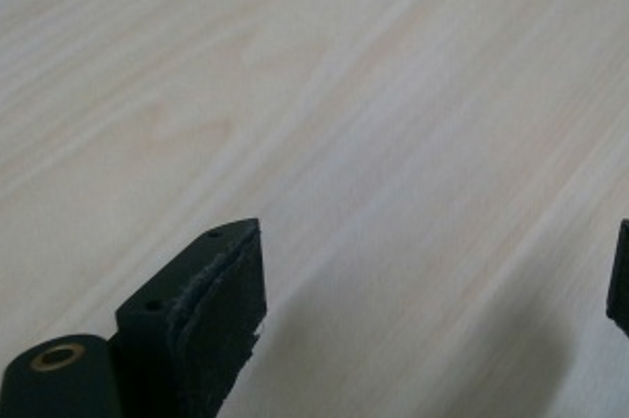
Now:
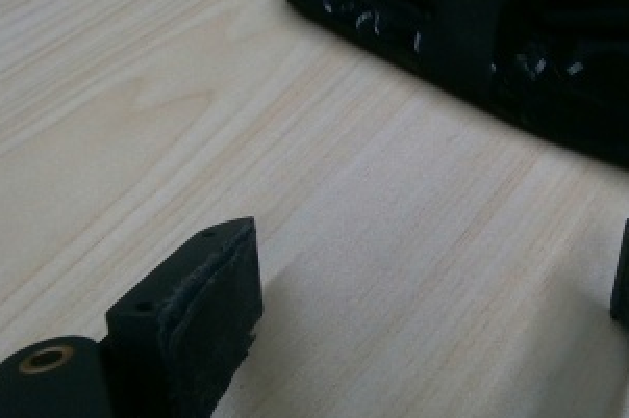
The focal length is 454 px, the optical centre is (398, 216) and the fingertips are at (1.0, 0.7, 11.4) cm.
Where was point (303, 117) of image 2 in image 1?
[319, 153]
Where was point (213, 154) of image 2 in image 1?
[232, 190]
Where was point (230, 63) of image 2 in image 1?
[246, 91]
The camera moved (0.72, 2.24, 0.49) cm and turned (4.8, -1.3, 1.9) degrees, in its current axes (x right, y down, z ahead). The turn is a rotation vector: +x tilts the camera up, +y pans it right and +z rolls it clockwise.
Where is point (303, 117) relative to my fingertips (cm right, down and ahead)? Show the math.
In image 1: (319, 153)
Lens distortion: small
Corrected for the turn = (319, 153) rotated by (-4.8, 1.3, -1.9) degrees = (329, 194)
Disparity in y = 194 - 117 = 77 px
Pixels from centre = 194 - 216 = -22 px
Depth = (focal length * move down - pixels from centre * move ahead) / disparity = (454 * 2.24 - (-22) * 0.49) / 77 = (1016.96 - (-10.78)) / 77 = 1027.74 / 77 = 13.3 cm
Right of the camera = (x - centre x) * depth / focal length = (303 - 398) * 13.3 / 454 = -2.8 cm
Down from the camera = (y - centre y) * depth / focal length = (117 - 216) * 13.3 / 454 = -2.9 cm
Offset = (right, down, depth) - fingertips = (-2.8, -2.9, 13.3) - (1.0, 0.7, 11.4) = (-3.8, -3.6, 1.9) cm
Is that point where the fingertips would close? no
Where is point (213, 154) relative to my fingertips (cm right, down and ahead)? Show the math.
In image 1: (232, 190)
Lens distortion: small
Corrected for the turn = (232, 190) rotated by (-4.8, 1.3, -1.9) degrees = (244, 233)
Disparity in y = 233 - 154 = 79 px
Pixels from centre = 233 - 216 = 17 px
Depth = (focal length * move down - pixels from centre * move ahead) / disparity = (454 * 2.24 - 17 * 0.49) / 79 = (1016.96 - 8.33) / 79 = 1008.63 / 79 = 12.8 cm
Right of the camera = (x - centre x) * depth / focal length = (213 - 398) * 12.8 / 454 = -5.2 cm
Down from the camera = (y - centre y) * depth / focal length = (154 - 216) * 12.8 / 454 = -1.7 cm
Offset = (right, down, depth) - fingertips = (-5.2, -1.7, 12.8) - (1.0, 0.7, 11.4) = (-6.2, -2.4, 1.4) cm
Is that point where the fingertips would close? no
